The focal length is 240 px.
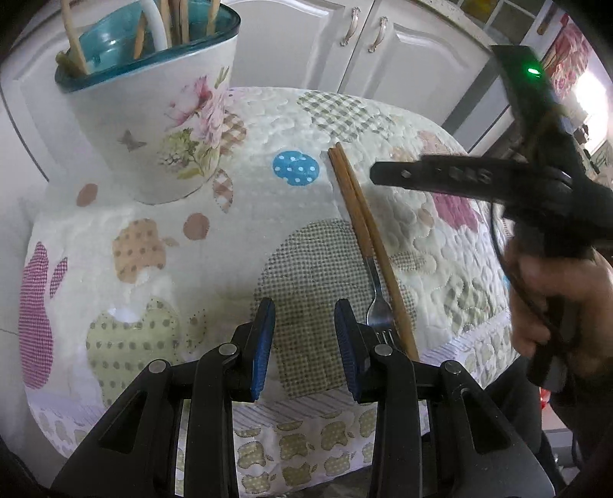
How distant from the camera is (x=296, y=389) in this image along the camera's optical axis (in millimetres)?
126

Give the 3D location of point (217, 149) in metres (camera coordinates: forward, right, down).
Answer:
(0.164, -0.066, -0.078)

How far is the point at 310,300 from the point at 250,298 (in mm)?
39

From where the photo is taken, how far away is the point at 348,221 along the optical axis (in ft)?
0.61

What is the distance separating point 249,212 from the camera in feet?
0.56

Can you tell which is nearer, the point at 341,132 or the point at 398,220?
the point at 398,220

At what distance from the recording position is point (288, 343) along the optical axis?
0.14 meters

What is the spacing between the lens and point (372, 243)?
0.17 m

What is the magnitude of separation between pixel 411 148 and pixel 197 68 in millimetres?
266

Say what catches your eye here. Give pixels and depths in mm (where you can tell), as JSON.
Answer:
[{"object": "fork", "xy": [377, 291], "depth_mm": 164}, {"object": "quilted table cover", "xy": [337, 115], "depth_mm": 254}, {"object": "single wooden chopstick", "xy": [388, 267], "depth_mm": 166}, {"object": "white handle", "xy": [155, 23]}, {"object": "floral utensil holder", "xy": [153, 126], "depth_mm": 92}]

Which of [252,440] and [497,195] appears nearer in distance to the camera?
[497,195]

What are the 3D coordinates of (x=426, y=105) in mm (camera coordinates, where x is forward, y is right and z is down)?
(578, 396, -464)

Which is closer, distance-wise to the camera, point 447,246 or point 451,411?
point 451,411

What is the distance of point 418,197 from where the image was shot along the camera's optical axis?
0.729 feet

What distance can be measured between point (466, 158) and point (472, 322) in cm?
16.0

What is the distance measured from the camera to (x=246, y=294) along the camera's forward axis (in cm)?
14.5

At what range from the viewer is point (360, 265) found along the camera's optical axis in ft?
0.56

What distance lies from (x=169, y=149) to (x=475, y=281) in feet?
0.93
